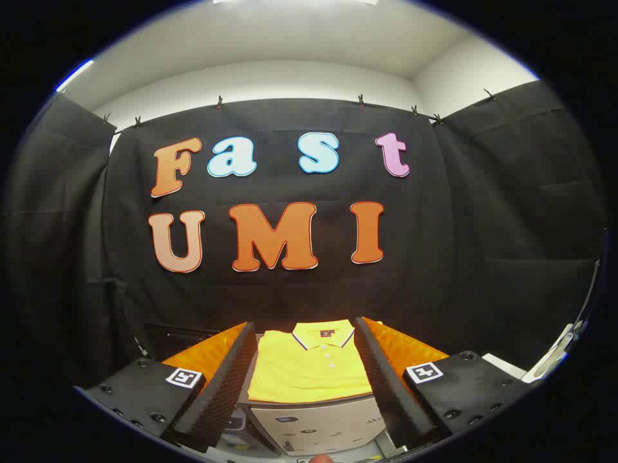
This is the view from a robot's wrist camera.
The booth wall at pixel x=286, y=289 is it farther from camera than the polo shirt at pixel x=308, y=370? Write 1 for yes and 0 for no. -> 1
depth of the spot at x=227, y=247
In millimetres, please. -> 852 millimeters.
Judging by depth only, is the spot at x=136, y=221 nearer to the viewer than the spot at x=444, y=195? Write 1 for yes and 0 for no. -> 1
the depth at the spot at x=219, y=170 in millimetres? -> 882 millimeters.
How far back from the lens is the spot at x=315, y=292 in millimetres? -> 905 millimeters.
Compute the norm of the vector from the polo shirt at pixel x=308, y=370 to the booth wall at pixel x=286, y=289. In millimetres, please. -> 543 millimeters.
